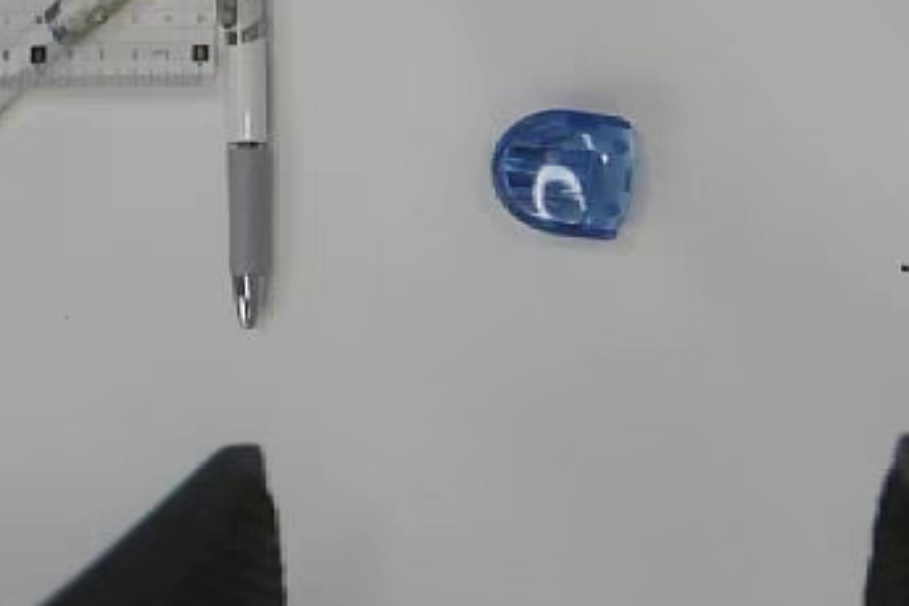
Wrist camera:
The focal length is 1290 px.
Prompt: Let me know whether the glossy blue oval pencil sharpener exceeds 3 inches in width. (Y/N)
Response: N.

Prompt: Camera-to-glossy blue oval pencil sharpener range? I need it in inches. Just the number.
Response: 14.6

